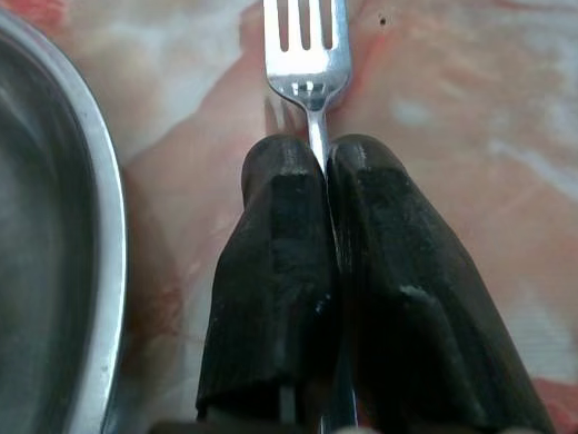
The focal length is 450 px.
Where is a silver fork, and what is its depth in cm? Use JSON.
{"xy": [310, 77], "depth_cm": 12.7}
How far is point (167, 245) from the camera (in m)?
0.11
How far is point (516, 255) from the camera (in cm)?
11.1
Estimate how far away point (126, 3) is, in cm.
16.8
